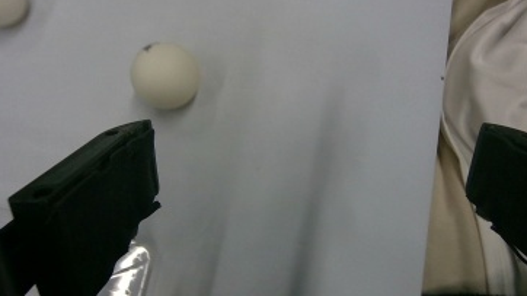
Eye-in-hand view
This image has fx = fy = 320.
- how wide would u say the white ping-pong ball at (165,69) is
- 3.7 centimeters
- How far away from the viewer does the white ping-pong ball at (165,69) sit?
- 17.8 centimeters
